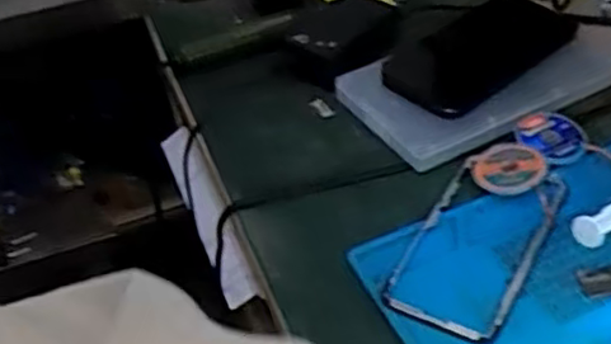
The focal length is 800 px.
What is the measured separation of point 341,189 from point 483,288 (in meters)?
0.119

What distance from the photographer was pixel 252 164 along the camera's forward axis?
53.8cm

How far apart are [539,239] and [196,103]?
0.884 ft

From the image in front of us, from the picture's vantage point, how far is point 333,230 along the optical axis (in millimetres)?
496

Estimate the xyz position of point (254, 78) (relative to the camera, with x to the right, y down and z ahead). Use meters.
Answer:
(-0.038, -0.071, 0.601)

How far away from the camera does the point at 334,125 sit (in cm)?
56.8

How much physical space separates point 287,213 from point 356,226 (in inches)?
1.78

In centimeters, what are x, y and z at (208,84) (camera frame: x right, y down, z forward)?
(-7.3, -6.6, 60.2)

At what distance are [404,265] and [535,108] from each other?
0.527ft

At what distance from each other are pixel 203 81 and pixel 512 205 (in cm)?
24.9

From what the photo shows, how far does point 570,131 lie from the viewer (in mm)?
531

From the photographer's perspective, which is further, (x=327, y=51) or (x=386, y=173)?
(x=327, y=51)

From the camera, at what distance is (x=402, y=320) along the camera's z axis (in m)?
0.436

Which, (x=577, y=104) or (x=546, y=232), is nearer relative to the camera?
(x=546, y=232)

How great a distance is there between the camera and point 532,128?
0.534 metres

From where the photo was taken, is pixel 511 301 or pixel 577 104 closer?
pixel 511 301

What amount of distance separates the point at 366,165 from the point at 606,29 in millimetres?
241

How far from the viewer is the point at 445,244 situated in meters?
0.477

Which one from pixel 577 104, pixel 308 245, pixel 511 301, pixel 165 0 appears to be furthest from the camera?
pixel 165 0

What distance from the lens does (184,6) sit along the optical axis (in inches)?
27.13

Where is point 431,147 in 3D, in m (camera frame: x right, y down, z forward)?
(0.083, -0.016, 0.525)

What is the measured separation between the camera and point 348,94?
0.574 metres

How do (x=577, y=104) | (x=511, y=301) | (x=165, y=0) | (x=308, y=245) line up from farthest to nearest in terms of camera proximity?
(x=165, y=0) > (x=577, y=104) > (x=308, y=245) > (x=511, y=301)
